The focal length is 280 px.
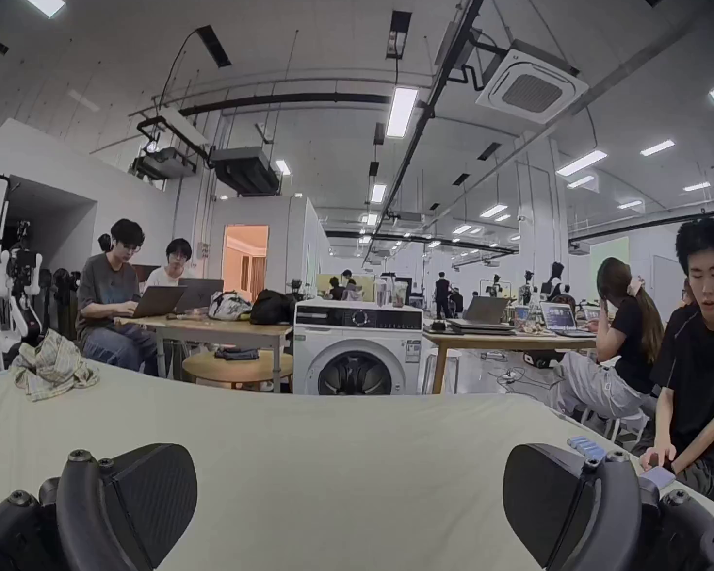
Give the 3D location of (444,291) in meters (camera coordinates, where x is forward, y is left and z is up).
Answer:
(6.988, -2.286, -0.139)

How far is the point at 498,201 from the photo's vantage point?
662.0 cm

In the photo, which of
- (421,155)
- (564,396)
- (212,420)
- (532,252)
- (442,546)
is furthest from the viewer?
(421,155)

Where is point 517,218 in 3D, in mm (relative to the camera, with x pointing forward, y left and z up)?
(6287, -4127, 1807)

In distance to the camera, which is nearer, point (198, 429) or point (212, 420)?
point (198, 429)

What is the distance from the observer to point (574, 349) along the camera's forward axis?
1.215 meters

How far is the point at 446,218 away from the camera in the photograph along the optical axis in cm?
781.0

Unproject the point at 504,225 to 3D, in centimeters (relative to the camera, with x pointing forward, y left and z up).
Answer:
(695.6, -411.5, 175.3)

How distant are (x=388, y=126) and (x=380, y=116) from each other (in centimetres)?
242.0

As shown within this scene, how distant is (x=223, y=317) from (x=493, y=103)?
3.519 meters

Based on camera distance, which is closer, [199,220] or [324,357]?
[324,357]

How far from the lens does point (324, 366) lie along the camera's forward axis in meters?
1.200

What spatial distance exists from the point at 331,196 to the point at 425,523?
25.856ft

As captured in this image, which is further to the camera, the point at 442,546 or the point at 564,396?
the point at 564,396

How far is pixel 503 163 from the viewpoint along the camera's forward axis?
553.5 centimetres

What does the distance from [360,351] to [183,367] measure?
1.061 meters

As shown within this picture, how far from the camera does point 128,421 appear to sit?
0.452 meters

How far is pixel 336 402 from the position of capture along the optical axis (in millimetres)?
799

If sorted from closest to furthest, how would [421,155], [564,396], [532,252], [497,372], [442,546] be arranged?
1. [442,546]
2. [564,396]
3. [497,372]
4. [532,252]
5. [421,155]

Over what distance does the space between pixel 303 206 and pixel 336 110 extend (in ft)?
7.664

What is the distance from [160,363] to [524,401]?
6.066 feet

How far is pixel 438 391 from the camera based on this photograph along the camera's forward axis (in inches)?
48.61

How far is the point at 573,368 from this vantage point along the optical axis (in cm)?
111.7
